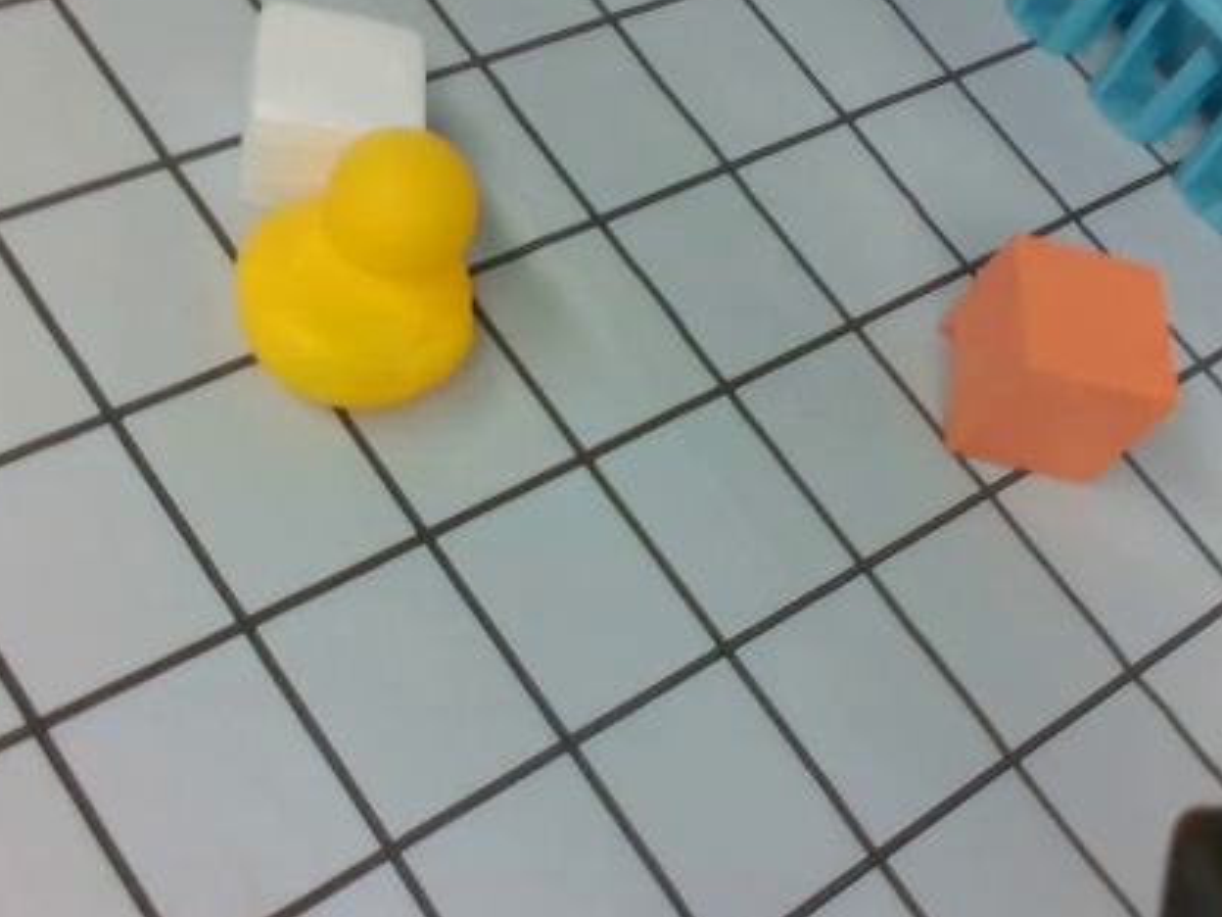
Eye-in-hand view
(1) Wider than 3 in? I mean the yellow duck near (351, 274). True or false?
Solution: False
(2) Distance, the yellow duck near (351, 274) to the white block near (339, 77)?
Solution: 1.8 in
